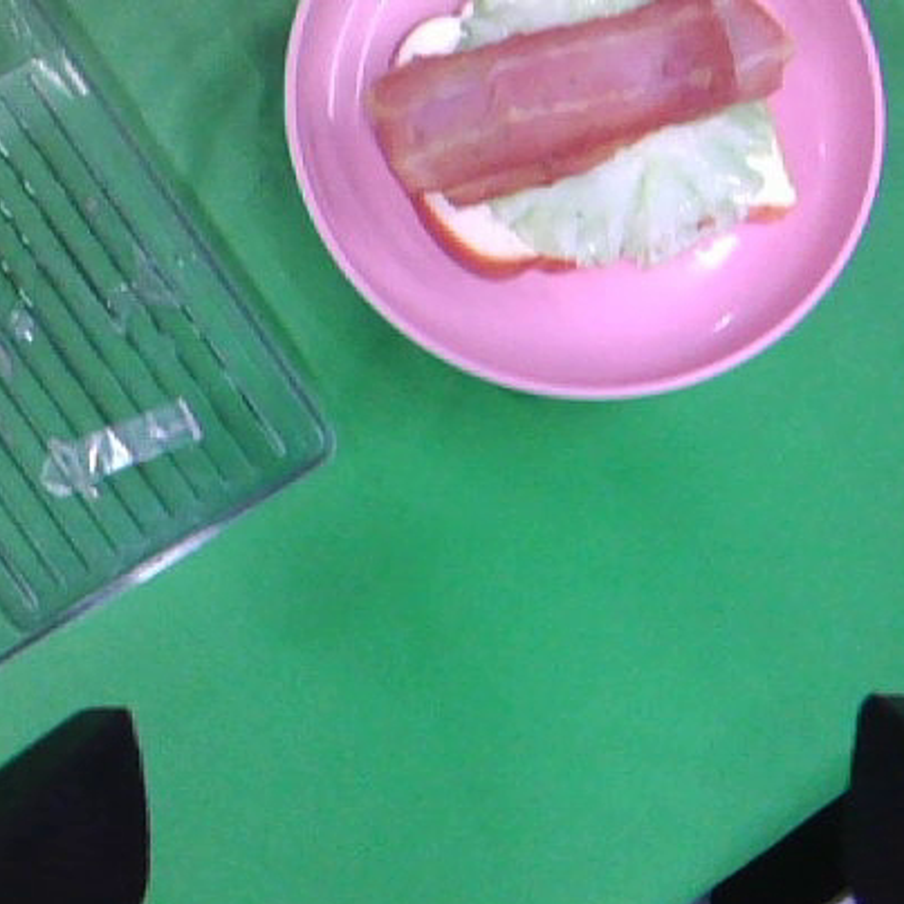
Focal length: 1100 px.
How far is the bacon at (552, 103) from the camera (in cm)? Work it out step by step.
Actual size: about 15.0 cm
Edges: (381, 146), (791, 44)
Size in pixels = sqrt((791 - 381)^2 + (146 - 44)^2) = 422 px
Depth = focal length * actual size / size in pixels = 1100 * 15.0 / 422 = 39.1 cm
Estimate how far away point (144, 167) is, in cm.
39.3
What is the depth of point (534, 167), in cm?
38.1
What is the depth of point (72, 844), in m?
0.101
